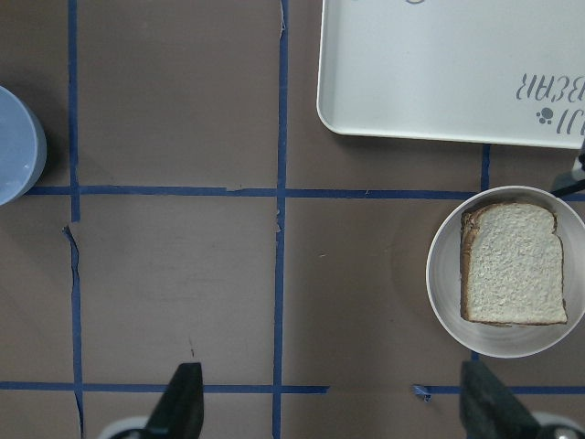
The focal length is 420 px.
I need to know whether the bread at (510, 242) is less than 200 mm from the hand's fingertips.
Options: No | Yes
No
